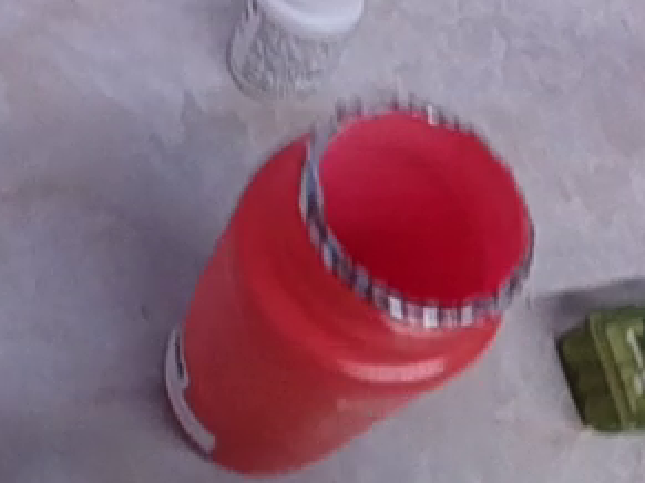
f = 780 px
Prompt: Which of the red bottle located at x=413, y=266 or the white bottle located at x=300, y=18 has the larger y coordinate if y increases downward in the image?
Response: the red bottle

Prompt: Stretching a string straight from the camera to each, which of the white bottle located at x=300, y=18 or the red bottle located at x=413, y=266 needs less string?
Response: the red bottle

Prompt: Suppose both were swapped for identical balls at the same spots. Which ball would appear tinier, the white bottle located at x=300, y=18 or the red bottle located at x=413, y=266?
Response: the white bottle

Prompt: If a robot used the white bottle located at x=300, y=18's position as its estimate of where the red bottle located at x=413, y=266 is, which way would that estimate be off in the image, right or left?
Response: left

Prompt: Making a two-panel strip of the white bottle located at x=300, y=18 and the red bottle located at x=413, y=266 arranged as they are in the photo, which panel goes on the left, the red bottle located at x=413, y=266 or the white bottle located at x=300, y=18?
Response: the white bottle

